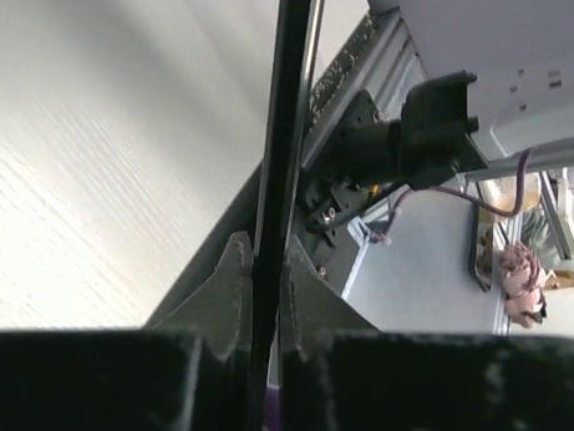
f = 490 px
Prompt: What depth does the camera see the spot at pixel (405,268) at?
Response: Looks like 60 cm.

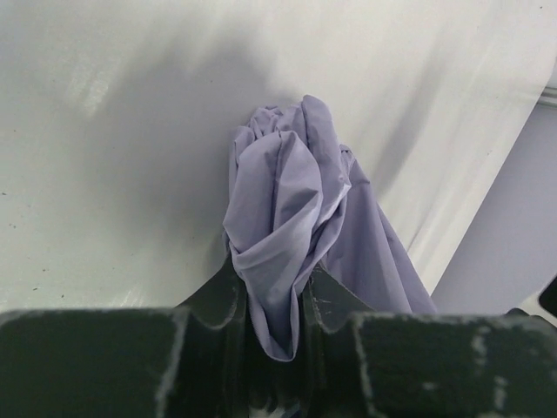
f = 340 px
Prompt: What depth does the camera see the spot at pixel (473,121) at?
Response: Looks like 37 cm.

